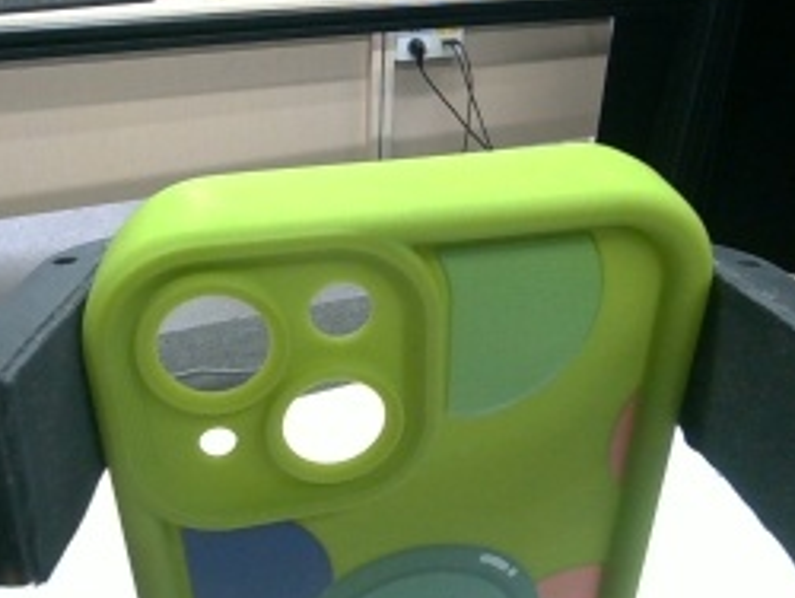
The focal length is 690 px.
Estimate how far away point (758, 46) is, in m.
1.260
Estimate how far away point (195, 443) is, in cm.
7.9
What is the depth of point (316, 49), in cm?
158.8
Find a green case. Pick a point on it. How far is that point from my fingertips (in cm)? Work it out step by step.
Where the fingertips would meet: at (397, 276), depth ≈ 11.4 cm
Green case: at (370, 364), depth ≈ 7.7 cm
Forward = object depth - fingertip depth = 7.7 - 11.4 = -3.7 cm
Right of the fingertips ≈ -0.6 cm
Down from the fingertips ≈ 0.7 cm
Straight-line distance = sqrt(forward^2 + right^2 + down^2) = sqrt((-3.7)^2 + (-0.6)^2 + 0.7^2) = 3.8 cm
